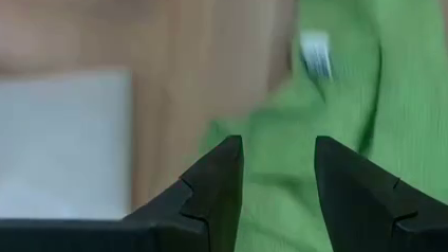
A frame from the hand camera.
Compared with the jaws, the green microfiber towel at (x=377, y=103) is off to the right.
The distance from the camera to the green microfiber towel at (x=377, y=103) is 18 cm.
